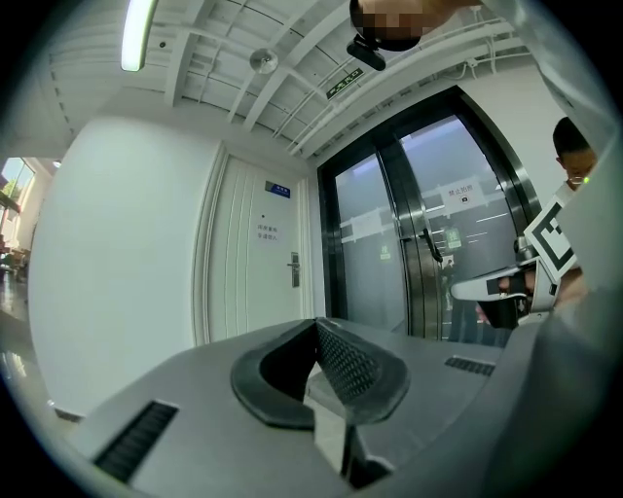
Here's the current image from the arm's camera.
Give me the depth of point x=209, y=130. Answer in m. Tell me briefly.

About 1.00 m.

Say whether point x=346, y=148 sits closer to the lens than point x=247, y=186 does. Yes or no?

no

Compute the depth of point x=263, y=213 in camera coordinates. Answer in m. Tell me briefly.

1.29 m.

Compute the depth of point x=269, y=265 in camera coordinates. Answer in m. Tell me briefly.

It's 1.23 m away.

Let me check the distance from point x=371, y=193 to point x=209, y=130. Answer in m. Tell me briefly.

Roughly 1.71 m.

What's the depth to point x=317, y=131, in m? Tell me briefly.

Maybe 1.35 m.

